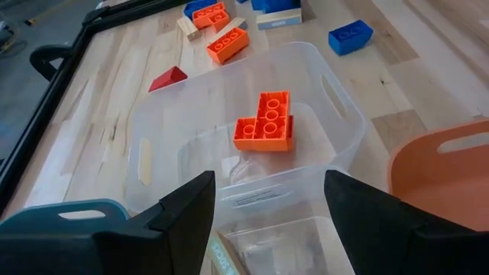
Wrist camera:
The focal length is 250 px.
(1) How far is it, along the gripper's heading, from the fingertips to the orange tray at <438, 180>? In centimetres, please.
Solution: Estimated 8.4 cm.
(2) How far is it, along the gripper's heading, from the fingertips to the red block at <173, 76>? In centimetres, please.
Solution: Estimated 29.5 cm.
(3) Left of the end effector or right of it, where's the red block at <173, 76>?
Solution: My answer: left.
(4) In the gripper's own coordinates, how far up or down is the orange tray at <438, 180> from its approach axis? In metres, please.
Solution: Shift 0.046 m down.
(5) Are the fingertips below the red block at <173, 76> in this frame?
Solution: Yes.
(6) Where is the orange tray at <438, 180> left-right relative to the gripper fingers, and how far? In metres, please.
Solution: Looks like 0.149 m right.
